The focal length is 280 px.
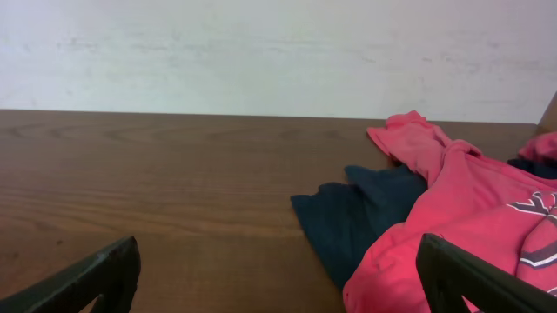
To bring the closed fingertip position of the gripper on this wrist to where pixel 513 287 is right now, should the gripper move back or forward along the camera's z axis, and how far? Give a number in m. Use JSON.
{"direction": "back", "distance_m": 0.035}

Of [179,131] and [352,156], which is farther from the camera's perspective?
[179,131]

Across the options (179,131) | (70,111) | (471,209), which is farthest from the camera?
(70,111)

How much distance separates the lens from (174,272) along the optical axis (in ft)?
0.915

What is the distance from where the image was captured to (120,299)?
8.5 cm

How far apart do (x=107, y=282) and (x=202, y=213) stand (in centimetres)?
28.0

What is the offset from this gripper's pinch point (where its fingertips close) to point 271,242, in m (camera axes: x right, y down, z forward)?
(-0.004, 0.062, 0.220)

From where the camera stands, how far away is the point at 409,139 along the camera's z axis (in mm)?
480

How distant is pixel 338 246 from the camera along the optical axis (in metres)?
0.297

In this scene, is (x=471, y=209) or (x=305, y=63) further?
(x=305, y=63)

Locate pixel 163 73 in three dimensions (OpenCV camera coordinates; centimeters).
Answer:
(-22.8, -16.6, 57.0)

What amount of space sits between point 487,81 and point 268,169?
0.476 metres

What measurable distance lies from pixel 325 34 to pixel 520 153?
387 millimetres

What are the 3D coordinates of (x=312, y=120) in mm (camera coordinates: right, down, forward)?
(77, -74, 602)

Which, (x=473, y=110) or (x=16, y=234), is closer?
(x=16, y=234)

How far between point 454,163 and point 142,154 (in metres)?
0.449

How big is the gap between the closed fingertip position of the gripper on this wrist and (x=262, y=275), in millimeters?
202

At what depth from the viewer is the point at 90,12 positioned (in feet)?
1.709

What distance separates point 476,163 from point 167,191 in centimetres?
40.1

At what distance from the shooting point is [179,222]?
0.338m

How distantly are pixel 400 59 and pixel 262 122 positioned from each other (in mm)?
295

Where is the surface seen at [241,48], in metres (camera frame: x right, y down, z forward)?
(-0.066, -0.205, 0.540)

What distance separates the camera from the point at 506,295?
2.37 inches

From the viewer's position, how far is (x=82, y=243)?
1.003ft

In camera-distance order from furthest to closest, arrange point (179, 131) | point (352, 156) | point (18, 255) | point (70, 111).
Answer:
point (70, 111) > point (179, 131) > point (352, 156) > point (18, 255)

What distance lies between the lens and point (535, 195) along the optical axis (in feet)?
0.889

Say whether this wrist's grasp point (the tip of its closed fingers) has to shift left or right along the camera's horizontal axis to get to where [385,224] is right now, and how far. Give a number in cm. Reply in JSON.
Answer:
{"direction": "right", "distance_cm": 11.1}
